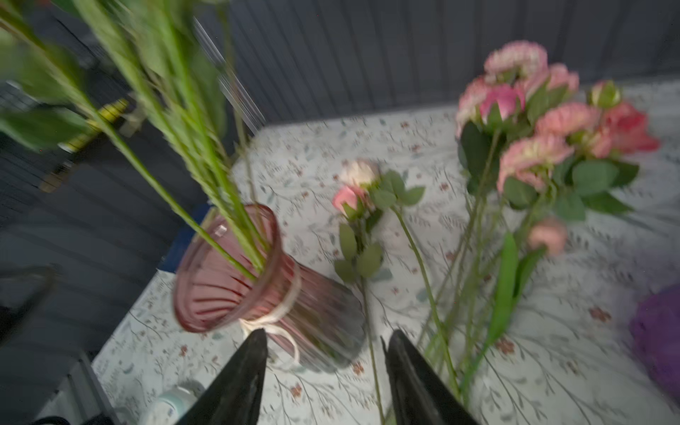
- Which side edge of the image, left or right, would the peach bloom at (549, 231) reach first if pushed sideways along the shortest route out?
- right
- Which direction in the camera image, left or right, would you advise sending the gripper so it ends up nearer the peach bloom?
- right
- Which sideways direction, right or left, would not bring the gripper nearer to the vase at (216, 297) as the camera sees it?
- right
